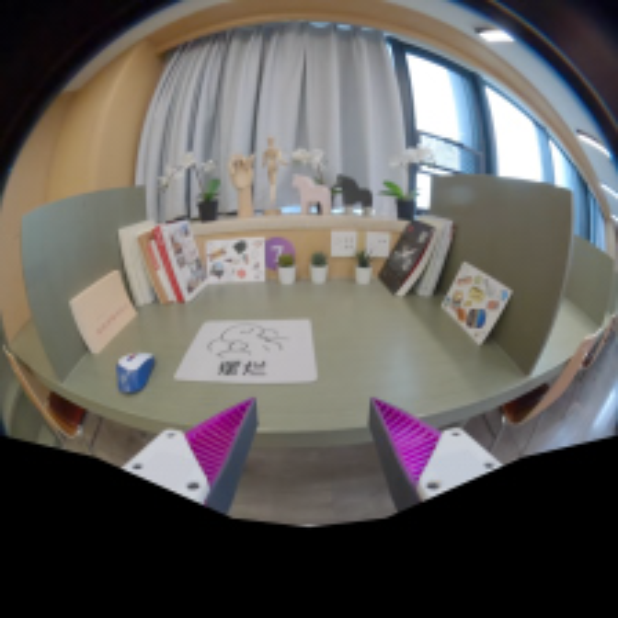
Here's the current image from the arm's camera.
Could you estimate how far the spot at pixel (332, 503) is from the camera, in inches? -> About 29.3 in
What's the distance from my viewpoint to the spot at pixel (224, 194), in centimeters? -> About 99.0 cm
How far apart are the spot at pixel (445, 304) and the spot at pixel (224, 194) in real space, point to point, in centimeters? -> About 101.3 cm
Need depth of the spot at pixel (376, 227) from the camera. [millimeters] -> About 765 mm
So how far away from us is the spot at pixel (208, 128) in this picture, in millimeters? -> About 870 mm
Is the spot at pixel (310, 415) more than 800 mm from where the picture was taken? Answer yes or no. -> No
